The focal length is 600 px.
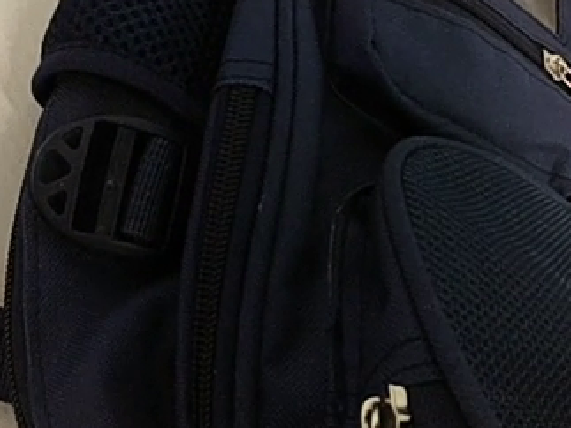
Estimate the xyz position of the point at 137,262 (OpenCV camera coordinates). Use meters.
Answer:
(-0.035, 0.011, 0.139)

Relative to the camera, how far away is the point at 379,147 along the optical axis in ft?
0.511

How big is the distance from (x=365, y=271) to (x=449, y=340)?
0.029 m

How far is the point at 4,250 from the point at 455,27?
0.146 metres

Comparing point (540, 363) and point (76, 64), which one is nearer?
point (540, 363)

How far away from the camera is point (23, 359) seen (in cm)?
12.4

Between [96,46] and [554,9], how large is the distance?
0.170m

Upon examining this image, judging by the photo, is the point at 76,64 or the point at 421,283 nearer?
the point at 421,283

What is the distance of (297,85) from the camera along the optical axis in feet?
0.465

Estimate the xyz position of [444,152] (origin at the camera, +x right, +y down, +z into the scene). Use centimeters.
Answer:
(3.7, -1.4, 13.7)

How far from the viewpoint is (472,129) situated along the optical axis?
0.169 metres

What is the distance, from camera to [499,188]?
13.4 cm

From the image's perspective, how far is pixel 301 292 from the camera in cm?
12.8

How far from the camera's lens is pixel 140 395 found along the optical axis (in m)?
0.131

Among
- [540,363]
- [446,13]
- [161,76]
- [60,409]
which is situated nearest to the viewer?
[540,363]

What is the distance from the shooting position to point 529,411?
91 mm

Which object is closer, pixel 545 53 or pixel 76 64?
pixel 76 64

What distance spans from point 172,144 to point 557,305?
0.309ft

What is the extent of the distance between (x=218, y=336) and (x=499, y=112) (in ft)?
0.358

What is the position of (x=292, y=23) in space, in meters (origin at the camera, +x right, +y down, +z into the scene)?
(0.001, -0.048, 0.146)

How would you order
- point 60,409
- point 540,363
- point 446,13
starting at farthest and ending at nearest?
point 446,13 > point 60,409 > point 540,363

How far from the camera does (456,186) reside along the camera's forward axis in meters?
0.129
